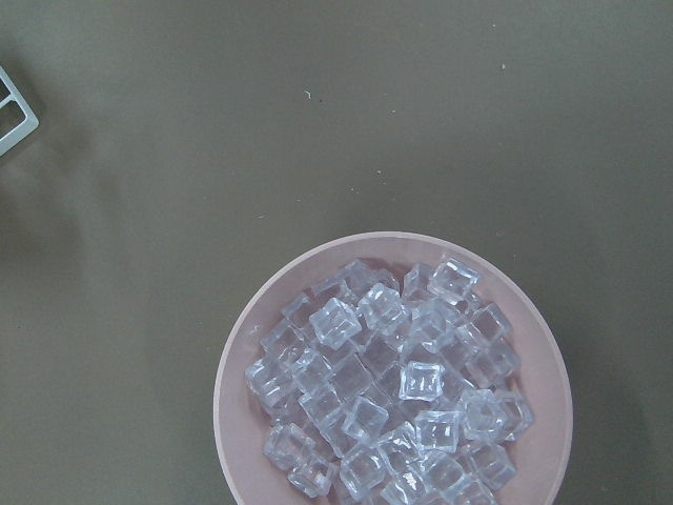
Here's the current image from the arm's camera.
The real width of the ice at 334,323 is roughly 0.03 meters.
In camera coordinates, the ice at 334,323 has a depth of 0.31 meters.
